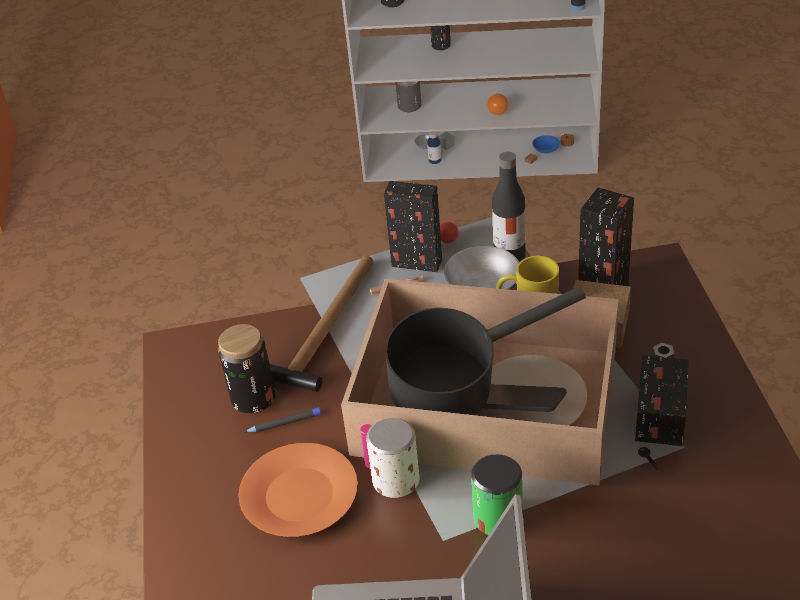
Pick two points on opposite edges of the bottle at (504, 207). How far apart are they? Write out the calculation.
Real size ~ 5.8 cm
Edge pixels: (492, 207), (524, 207)
Size in the image = 524 - 492 = 32 px
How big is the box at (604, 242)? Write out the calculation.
Real size ~ 16.5 cm
Edge pixels: (602, 282), (608, 190)
Size in the image = sqrt((608 - 602)**2 + (282 - 190)**2) = 92 px
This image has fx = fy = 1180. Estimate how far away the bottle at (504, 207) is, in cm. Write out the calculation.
Distance = focal length * real size / size in the image = 1180 * 5.8 / 32 = 213.9 cm
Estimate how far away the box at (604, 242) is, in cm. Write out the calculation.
Distance = focal length * real size / size in the image = 1180 * 16.5 / 92 = 211.6 cm
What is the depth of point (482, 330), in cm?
188.1
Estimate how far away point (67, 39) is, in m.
4.966
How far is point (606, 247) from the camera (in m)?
2.039
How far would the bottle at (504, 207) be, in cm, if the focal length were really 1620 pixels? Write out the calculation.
Distance = focal length * real size / size in the image = 1620 * 5.8 / 32 = 293.6 cm
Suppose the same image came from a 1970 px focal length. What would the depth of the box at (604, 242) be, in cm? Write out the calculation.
Distance = focal length * real size / size in the image = 1970 * 16.5 / 92 = 353.3 cm
